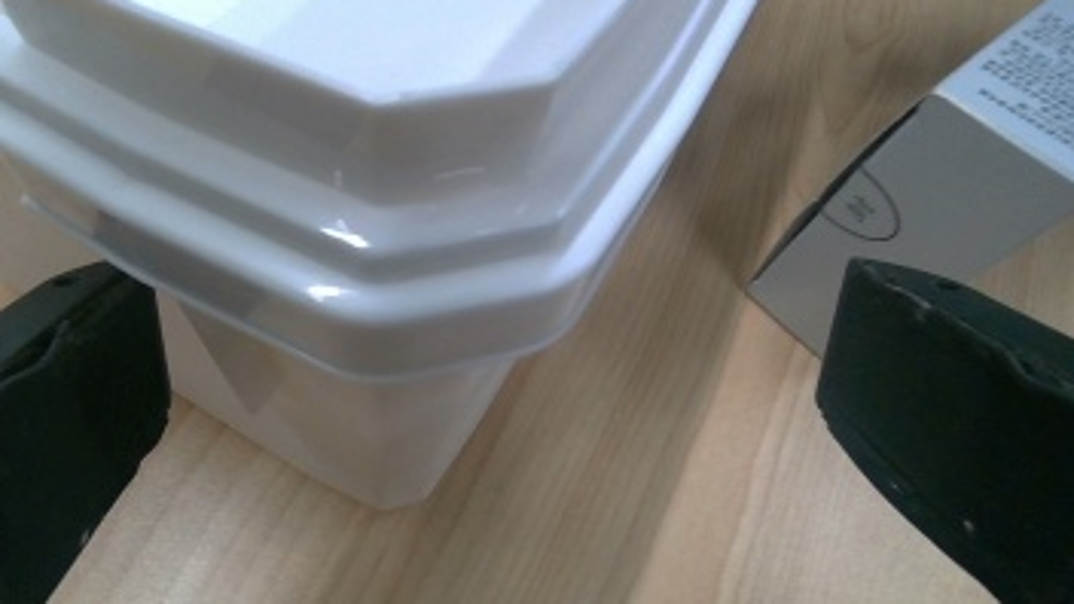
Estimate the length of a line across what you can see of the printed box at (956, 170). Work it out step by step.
Real size ≈ 3.7 cm
Edges: (910, 111), (1016, 246)
Apparent size = √((1016 − 910)² + (246 − 111)²) = 172 px
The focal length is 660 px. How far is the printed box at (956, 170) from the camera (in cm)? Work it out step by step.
Depth = focal length × real size / apparent size = 660 × 3.7 / 172 = 14.2 cm
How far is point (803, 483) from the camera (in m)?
0.183
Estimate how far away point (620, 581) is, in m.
0.166
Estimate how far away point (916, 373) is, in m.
0.071
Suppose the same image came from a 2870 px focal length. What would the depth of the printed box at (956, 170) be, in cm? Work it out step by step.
Depth = focal length × real size / apparent size = 2870 × 3.7 / 172 = 61.7 cm
